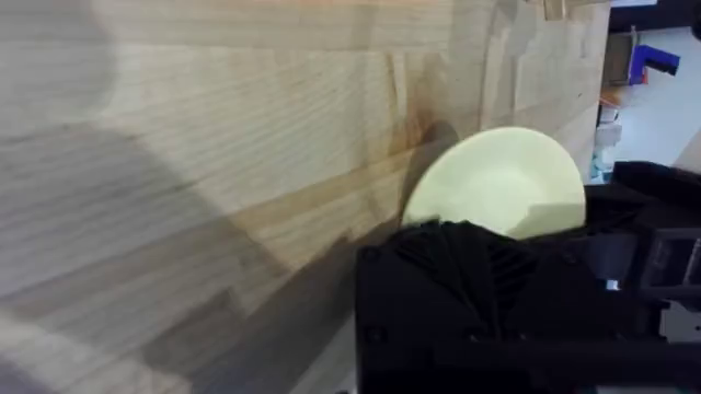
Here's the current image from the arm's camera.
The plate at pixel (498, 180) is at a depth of 21 cm.
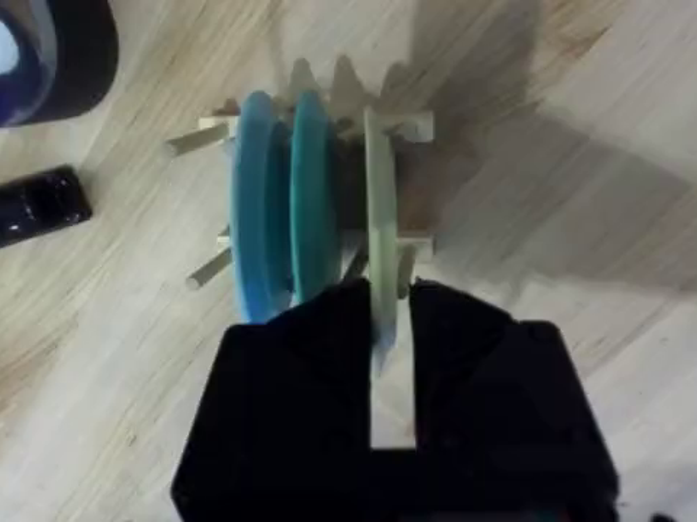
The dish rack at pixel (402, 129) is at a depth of 27 cm.
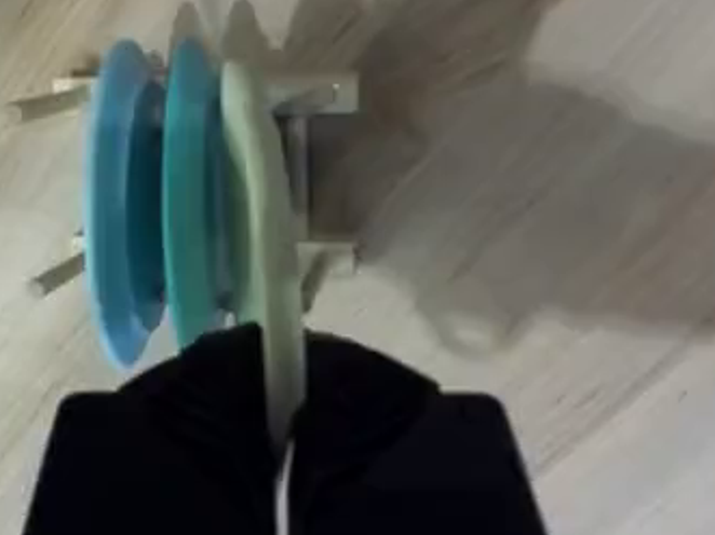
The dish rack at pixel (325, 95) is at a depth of 31 cm.
